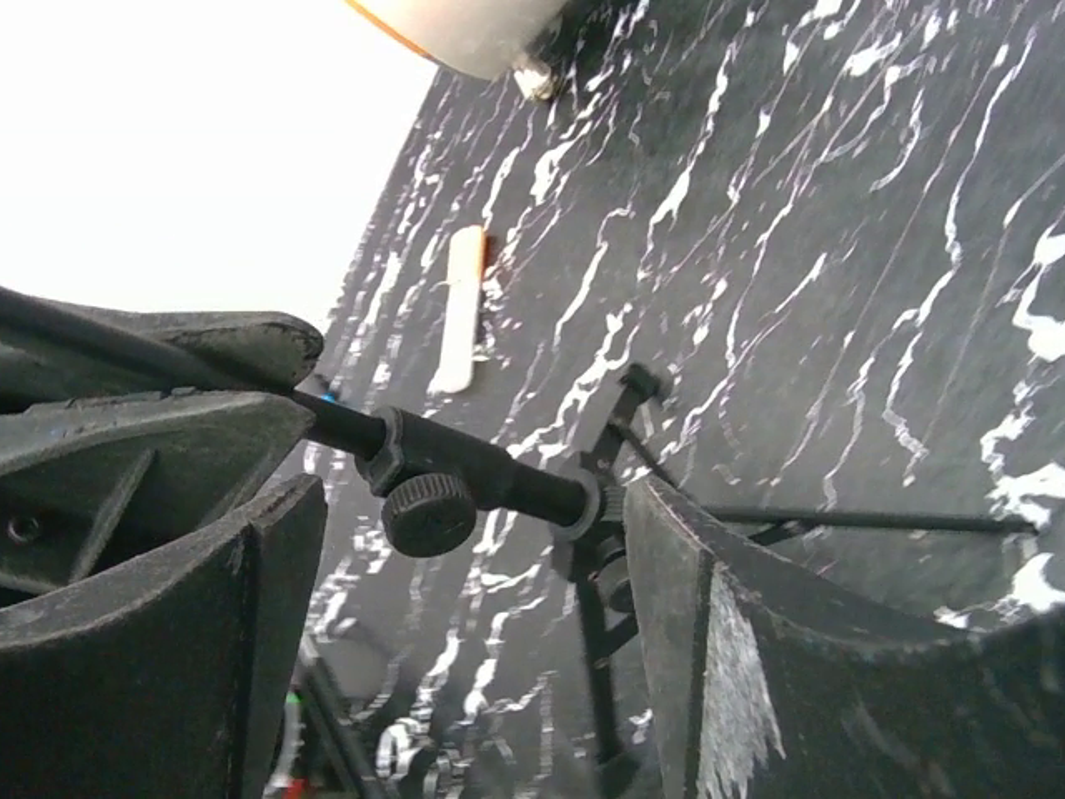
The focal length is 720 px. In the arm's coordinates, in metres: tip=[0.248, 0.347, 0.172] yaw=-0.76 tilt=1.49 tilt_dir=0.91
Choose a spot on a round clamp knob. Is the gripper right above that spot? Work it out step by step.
Round clamp knob: at (431, 508)
Spot straight below the gripper: (837, 625)
Error right in the picture ≈ -0.017 m
Error up in the picture ≈ 0.002 m
Picture right, in the arm's axes = (cos(yaw), sin(yaw)) = (cos(-0.76), sin(-0.76)) = (0.725, -0.689)
Picture up, in the arm's axes = (-sin(yaw), cos(yaw)) = (0.689, 0.725)
Move = error right · picture right + error up · picture up = -0.017 · (0.725, -0.689) + 0.002 · (0.689, 0.725) = (-0.011, 0.013) m
New position = tip + move = (0.248, 0.347) + (-0.011, 0.013) = (0.237, 0.360) m
Length of the move = √((-0.011)² + 0.013²) = 0.017 m
Lined up (within 0.02 m)? 0.017 < 0.02, so yes
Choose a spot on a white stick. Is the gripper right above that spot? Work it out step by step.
White stick: at (451, 382)
Spot straight below the gripper: (837, 625)
Error right in the picture ≈ -0.199 m
Error up in the picture ≈ 0.195 m
Picture right, in the arm's axes = (cos(yaw), sin(yaw)) = (cos(-0.76), sin(-0.76)) = (0.725, -0.689)
Picture up, in the arm's axes = (-sin(yaw), cos(yaw)) = (0.689, 0.725)
Move = error right · picture right + error up · picture up = -0.199 · (0.725, -0.689) + 0.195 · (0.689, 0.725) = (-0.010, 0.278) m
New position = tip + move = (0.248, 0.347) + (-0.010, 0.278) = (0.238, 0.625) m
Length of the move = √((-0.010)² + 0.278²) = 0.278 m
Lined up (within 0.02 m)? 0.278 ≥ 0.02, so no
